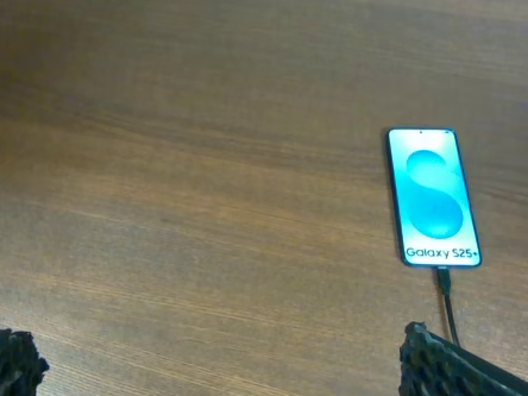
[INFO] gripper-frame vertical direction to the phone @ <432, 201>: Down.
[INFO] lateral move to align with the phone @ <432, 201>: Right by 8.5 inches.
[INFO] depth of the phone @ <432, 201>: 15.7 inches.
